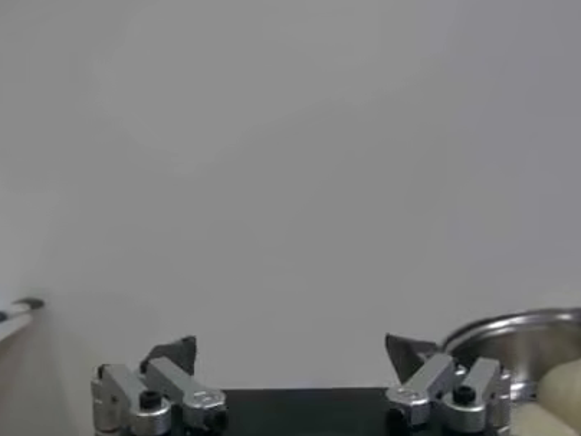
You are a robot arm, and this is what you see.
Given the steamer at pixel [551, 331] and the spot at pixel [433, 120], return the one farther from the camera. the spot at pixel [433, 120]
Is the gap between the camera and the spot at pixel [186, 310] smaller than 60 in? yes
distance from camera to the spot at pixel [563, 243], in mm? 640 mm
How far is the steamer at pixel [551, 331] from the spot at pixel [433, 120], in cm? 29.2 cm
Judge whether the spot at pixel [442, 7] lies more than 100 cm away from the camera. no
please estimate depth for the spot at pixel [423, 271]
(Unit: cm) 64.3 cm
